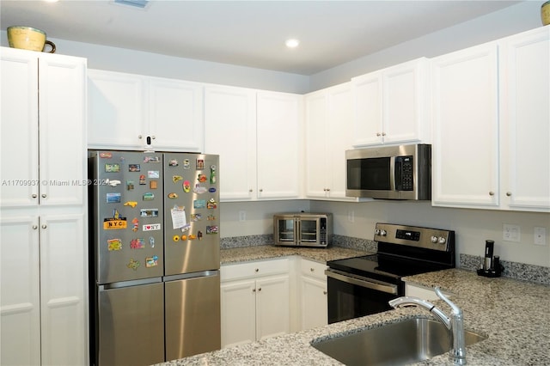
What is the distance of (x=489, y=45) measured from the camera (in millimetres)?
2428

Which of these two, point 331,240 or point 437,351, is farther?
point 331,240

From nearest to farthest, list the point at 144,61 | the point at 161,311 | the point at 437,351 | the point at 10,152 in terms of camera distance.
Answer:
the point at 437,351, the point at 10,152, the point at 161,311, the point at 144,61

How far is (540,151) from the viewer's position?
2199 mm

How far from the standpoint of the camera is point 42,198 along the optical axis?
2.54 meters

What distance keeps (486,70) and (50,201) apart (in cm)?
280

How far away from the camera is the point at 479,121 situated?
2479 mm

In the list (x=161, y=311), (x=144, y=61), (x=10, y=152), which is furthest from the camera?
(x=144, y=61)

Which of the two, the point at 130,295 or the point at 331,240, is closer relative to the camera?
the point at 130,295

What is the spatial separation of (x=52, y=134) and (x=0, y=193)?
46 centimetres

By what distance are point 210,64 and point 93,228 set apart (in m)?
1.88

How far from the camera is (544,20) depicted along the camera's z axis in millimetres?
2248

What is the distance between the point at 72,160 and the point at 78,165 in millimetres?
48

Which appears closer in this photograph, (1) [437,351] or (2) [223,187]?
(1) [437,351]

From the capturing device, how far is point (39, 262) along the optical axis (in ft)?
8.32

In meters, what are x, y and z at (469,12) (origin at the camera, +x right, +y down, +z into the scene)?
(1.31, -1.15, 2.74)

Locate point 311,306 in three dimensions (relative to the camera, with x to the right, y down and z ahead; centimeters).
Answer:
(32, 107, 353)

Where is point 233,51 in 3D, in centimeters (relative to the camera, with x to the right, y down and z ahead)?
(-36, -114, 354)

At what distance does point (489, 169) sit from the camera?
2.43 m

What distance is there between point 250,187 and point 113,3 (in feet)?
5.92

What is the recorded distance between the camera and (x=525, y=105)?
2258 millimetres

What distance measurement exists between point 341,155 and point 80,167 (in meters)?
2.05

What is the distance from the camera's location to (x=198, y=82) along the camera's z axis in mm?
3719
